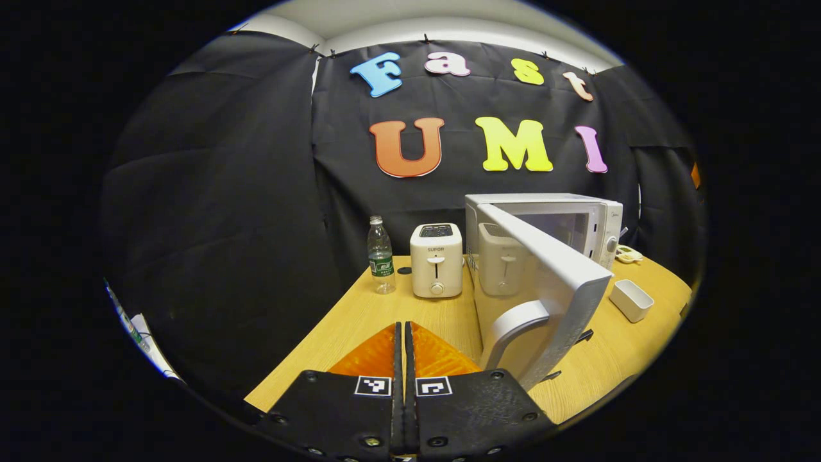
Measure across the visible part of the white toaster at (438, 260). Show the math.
True size ≈ 11.2 cm
Edge pixels: (411, 260), (462, 260)
Size in the image = 462 − 411 = 51 px
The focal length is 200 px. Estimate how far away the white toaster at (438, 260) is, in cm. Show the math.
Depth = focal length × true size ÷ size in the image = 200 × 11.2 ÷ 51 = 43.9 cm
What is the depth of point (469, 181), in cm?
76.5
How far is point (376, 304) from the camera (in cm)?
43.8
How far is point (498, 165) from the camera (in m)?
0.745
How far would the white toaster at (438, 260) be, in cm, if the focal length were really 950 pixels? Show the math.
Depth = focal length × true size ÷ size in the image = 950 × 11.2 ÷ 51 = 208.6 cm
